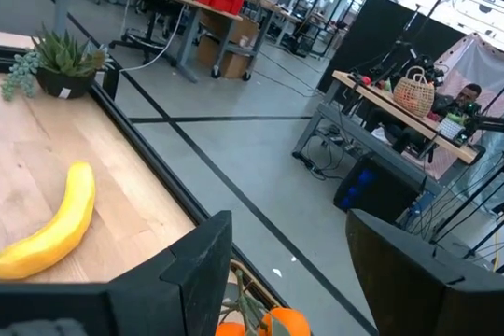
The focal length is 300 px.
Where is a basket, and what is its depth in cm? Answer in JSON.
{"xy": [413, 91], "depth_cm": 229.4}
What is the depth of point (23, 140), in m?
0.43
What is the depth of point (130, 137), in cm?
53.3
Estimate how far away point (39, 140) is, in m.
0.45
